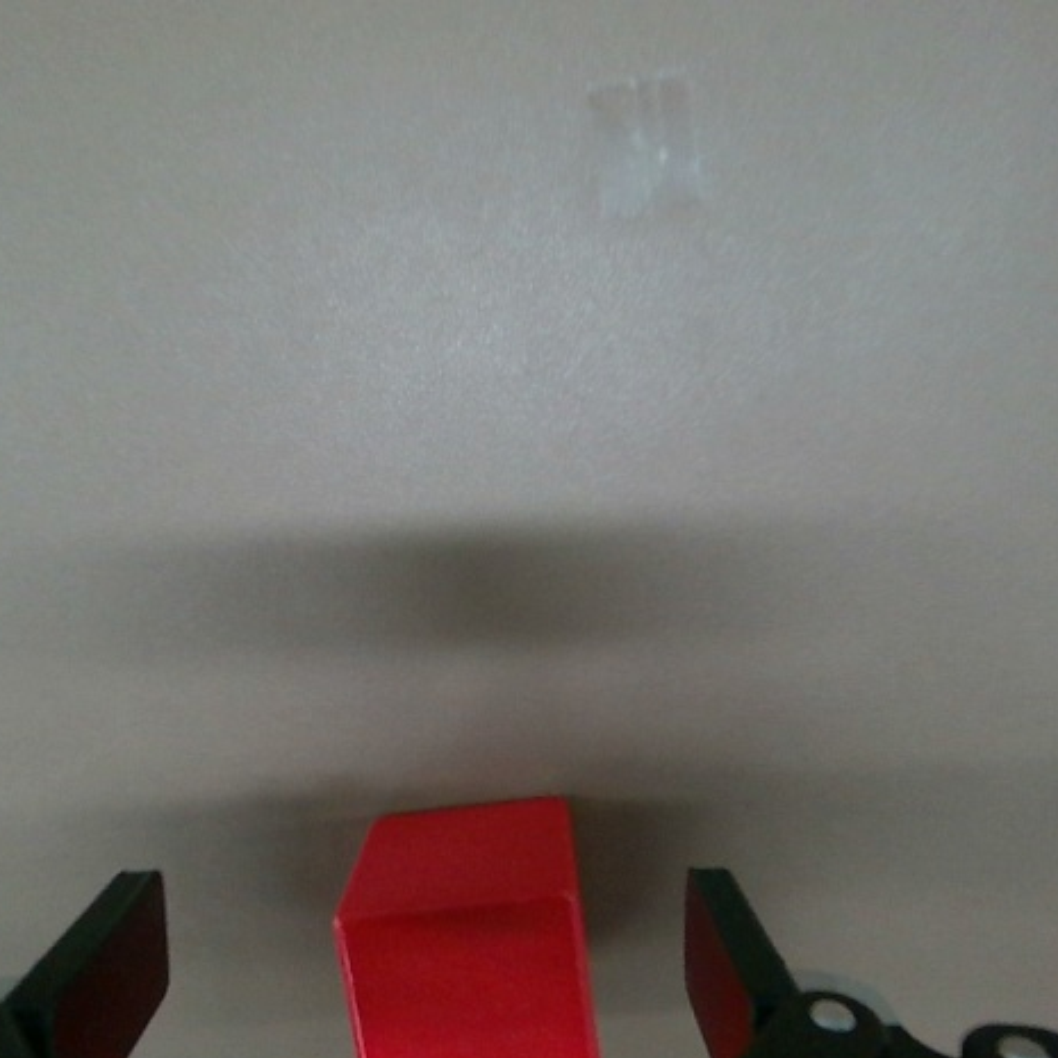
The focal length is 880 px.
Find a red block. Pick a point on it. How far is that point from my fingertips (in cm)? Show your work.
Where the fingertips would meet: pixel (427, 889), depth ≈ 16.4 cm
Red block: pixel (458, 927), depth ≈ 17.5 cm
Ahead = object depth - fingertip depth = 17.5 - 16.4 = 1.1 cm
Right of the fingertips ≈ 0.6 cm
Down from the fingertips ≈ 1.2 cm
Straight-line distance = √(ahead² + right² + down²) = √(1.1² + 0.6² + 1.2²) = 1.7 cm
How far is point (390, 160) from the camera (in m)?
0.205
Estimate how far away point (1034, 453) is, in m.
0.210
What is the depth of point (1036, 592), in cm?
21.4
